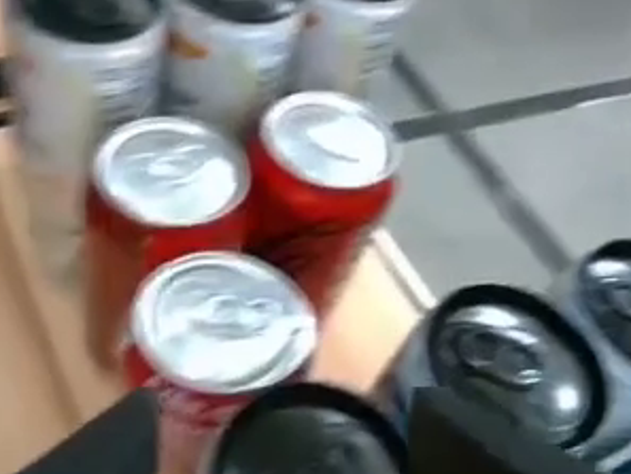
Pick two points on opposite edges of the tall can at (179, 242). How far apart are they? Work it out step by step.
True span ≈ 5.7 cm
Opposite edges: (88, 238), (241, 245)
Span in the image = √((241 - 88)² + (245 - 238)²) = 153 px
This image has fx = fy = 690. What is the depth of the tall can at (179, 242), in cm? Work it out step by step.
Distance from the camera = focal length × true span / span in the image = 690 × 5.7 / 153 = 25.7 cm
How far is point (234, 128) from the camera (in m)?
0.296
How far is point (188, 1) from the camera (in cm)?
26.3
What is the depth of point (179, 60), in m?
0.276
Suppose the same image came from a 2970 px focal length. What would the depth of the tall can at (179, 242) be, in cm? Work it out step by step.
Distance from the camera = focal length × true span / span in the image = 2970 × 5.7 / 153 = 110.6 cm
